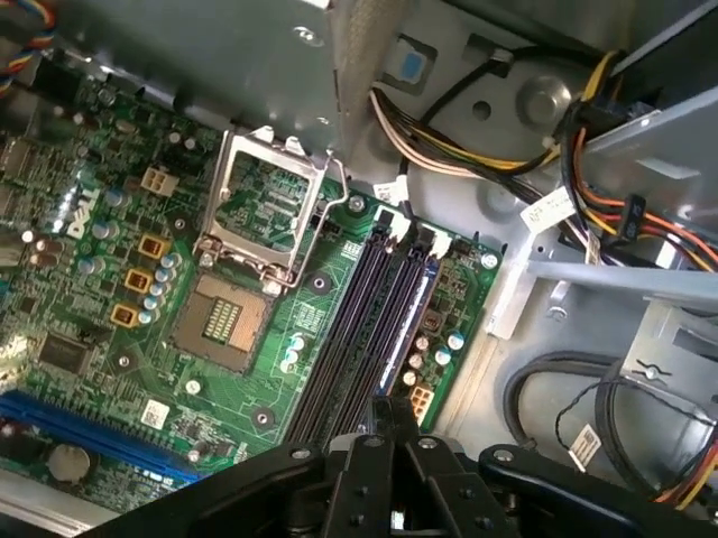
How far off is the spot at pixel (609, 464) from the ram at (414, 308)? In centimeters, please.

14.6 cm or so.

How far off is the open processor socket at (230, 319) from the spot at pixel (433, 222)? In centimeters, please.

11.3 cm or so.

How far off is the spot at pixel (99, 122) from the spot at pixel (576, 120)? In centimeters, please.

21.6 cm or so.

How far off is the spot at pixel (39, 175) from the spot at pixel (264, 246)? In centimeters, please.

11.7 cm or so.

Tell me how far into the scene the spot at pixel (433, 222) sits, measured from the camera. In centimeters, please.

Around 22.4 cm.

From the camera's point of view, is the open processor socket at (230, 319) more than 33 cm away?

no

